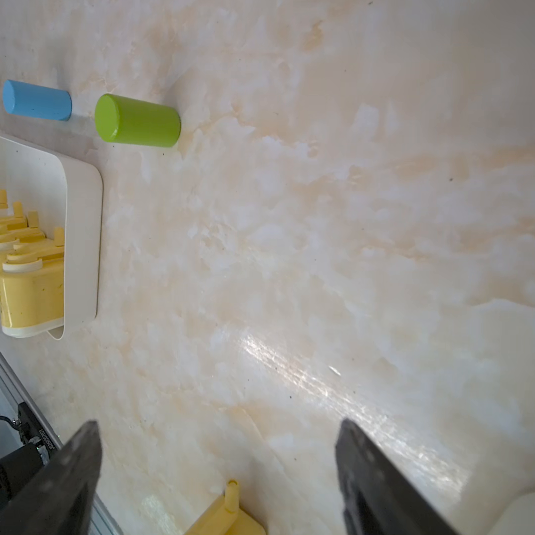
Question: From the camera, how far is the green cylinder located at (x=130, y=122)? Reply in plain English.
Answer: The distance from the camera to the green cylinder located at (x=130, y=122) is 22.7 cm.

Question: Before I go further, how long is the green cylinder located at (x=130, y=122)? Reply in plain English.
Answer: End to end, the green cylinder located at (x=130, y=122) spans about 6.2 cm.

